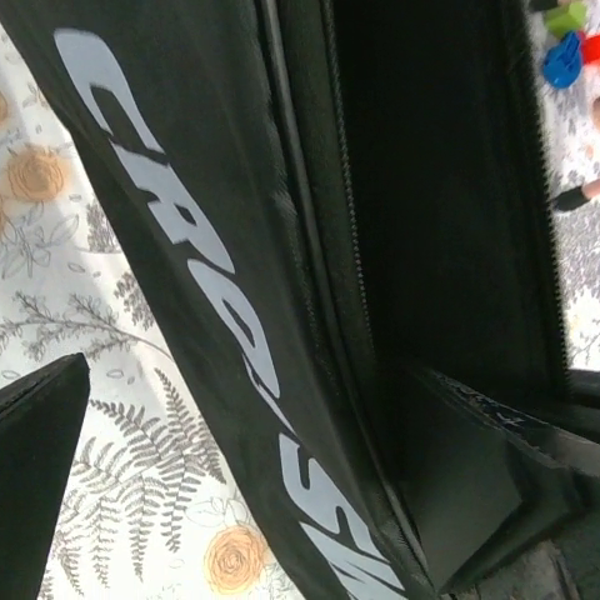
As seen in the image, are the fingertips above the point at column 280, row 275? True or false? false
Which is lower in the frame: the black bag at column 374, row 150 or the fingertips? the fingertips
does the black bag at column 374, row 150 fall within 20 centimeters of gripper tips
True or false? true
